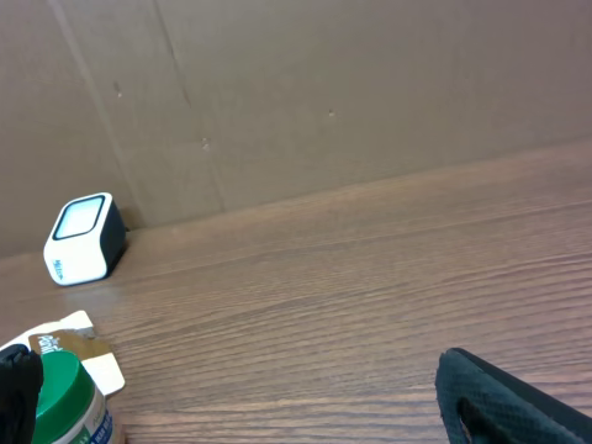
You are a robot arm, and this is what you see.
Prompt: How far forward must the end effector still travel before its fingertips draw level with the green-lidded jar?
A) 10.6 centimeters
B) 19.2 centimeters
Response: A

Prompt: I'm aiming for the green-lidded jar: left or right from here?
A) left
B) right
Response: A

